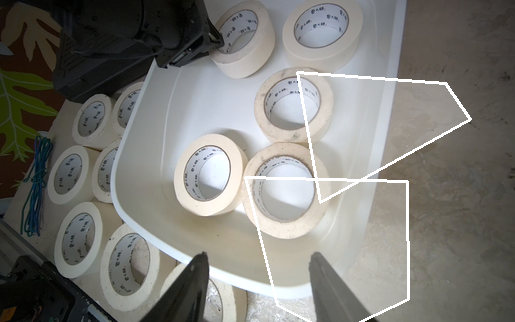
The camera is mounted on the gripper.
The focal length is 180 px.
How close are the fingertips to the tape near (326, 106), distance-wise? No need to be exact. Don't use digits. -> Twenty-one centimetres
